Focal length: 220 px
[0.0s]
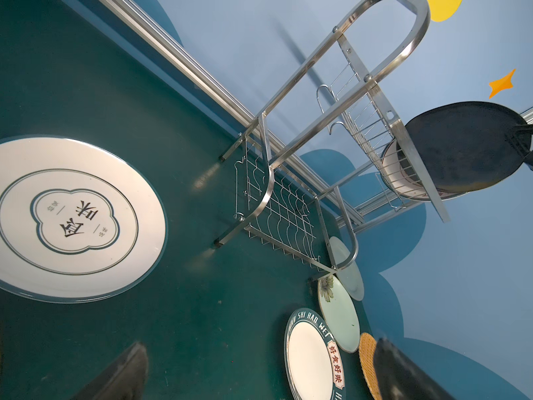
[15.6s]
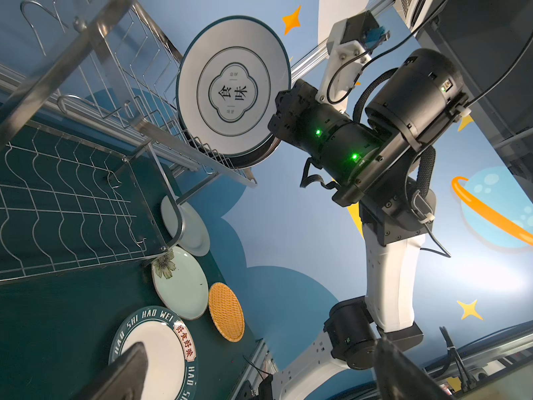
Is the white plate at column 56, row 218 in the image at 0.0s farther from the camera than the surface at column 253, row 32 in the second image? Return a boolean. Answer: False
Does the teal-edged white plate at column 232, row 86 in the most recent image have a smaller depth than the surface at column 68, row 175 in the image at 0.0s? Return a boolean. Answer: False
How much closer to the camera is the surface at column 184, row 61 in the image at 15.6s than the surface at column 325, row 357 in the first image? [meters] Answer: 0.095 m
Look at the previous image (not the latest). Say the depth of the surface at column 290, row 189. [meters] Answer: 0.716 m
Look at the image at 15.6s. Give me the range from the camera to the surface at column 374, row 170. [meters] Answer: 0.216 m
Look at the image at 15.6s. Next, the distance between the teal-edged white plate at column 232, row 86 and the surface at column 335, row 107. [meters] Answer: 0.186 m
